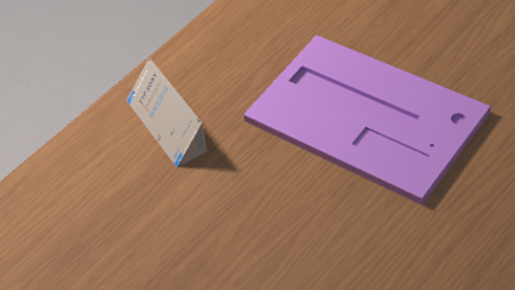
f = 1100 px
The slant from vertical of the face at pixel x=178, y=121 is 39°.
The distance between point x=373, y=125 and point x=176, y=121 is 208 mm.
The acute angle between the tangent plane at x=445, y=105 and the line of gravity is 90°.
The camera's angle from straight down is 41°.
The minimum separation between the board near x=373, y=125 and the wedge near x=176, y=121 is 55 mm.
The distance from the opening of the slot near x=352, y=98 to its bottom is 7 mm.
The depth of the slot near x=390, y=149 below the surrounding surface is 4 mm.
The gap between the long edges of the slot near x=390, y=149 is 28 mm.
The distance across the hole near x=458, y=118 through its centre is 16 mm.
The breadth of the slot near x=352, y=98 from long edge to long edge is 28 mm.
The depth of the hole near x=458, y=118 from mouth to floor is 5 mm.
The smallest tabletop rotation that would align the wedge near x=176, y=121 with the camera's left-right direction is 58°.
